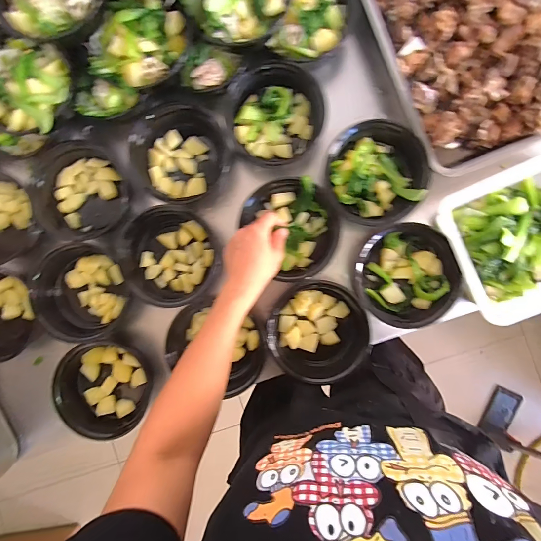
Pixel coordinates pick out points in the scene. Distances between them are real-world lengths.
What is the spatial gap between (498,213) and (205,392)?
1.701 feet

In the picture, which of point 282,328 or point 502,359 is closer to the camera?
point 282,328

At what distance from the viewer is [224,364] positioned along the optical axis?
0.39m

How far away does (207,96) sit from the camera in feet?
1.88

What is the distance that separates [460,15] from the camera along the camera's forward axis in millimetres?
511

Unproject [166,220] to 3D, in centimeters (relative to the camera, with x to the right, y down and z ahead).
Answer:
(-19.0, -9.1, 57.7)

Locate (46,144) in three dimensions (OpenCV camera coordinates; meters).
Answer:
(-0.394, -0.222, 0.559)

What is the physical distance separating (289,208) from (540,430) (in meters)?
1.51

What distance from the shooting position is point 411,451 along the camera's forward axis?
0.24 meters

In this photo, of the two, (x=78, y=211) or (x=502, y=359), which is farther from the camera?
(x=502, y=359)

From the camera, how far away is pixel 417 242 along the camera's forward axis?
53.9 cm

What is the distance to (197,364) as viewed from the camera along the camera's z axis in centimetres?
37.6

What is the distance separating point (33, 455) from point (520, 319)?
2054mm

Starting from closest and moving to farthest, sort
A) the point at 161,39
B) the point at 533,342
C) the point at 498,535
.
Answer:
the point at 498,535 < the point at 161,39 < the point at 533,342

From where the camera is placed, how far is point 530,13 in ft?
1.67

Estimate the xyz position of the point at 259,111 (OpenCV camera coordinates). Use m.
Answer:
(-0.018, -0.271, 0.543)

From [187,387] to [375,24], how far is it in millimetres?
607

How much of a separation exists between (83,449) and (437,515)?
2.13 metres

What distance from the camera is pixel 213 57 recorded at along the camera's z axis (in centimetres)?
52.2

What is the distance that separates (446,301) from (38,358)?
74.1 centimetres

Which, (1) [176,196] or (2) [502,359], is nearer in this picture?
(1) [176,196]

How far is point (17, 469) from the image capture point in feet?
4.96

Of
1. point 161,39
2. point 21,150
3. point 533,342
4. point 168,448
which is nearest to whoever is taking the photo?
point 168,448
